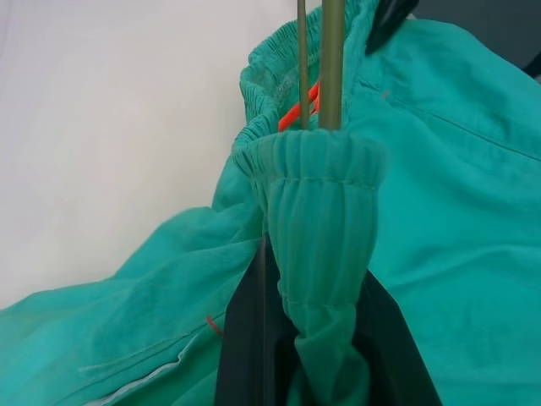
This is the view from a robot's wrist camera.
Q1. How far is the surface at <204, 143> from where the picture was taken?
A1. From where the picture was taken, the surface at <204, 143> is about 23.0 cm away.

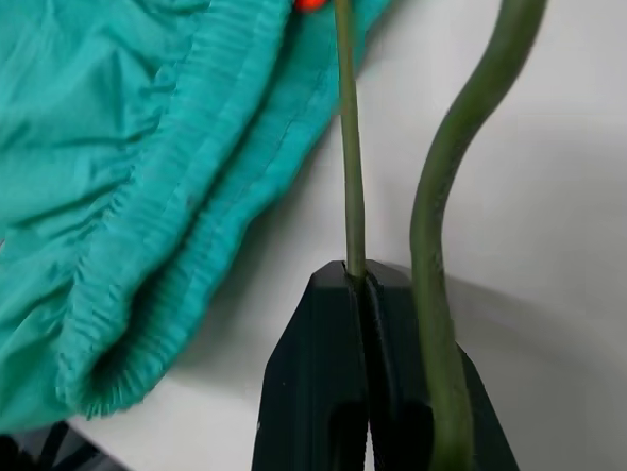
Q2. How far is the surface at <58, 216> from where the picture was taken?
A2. From where the picture was taken, the surface at <58, 216> is about 10.2 cm away.

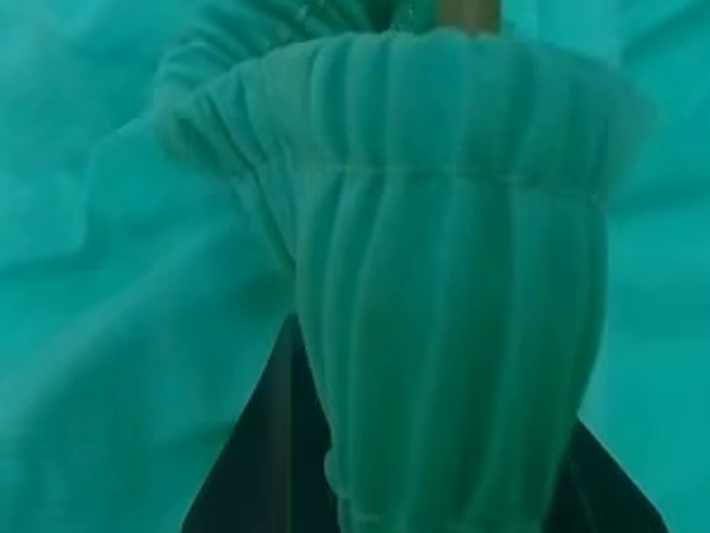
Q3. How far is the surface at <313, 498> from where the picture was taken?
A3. From where the picture was taken, the surface at <313, 498> is about 6.3 cm away.

